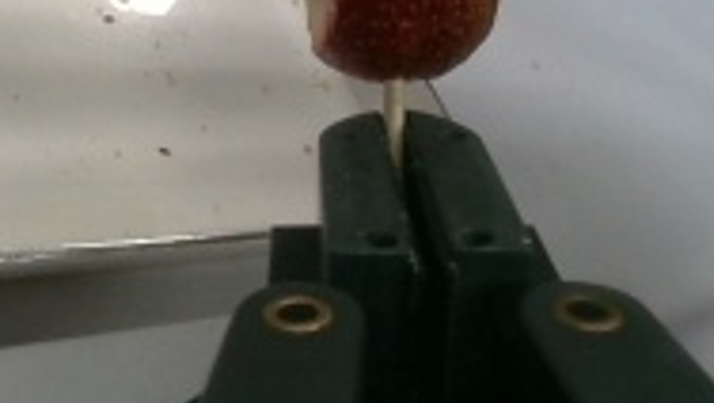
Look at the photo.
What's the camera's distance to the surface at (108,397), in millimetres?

roughly 133 mm

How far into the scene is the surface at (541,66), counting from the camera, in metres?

roughly 0.278 m

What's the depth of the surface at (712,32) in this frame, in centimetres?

roughly 38.4 cm

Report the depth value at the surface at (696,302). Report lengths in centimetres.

roughly 23.8 cm

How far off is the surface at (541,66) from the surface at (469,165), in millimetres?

roughly 199 mm

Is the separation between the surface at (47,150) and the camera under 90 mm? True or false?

false

